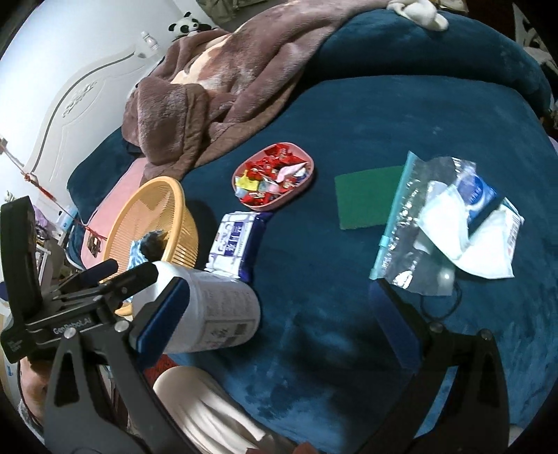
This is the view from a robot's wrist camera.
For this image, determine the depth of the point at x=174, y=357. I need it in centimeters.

30.0 cm

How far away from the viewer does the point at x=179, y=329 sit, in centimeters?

15.8 cm

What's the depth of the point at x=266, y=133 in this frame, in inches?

18.7 in

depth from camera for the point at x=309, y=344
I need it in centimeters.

22.8 cm

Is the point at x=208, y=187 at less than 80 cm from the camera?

Yes

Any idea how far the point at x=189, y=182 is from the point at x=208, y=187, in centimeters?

8.4 cm

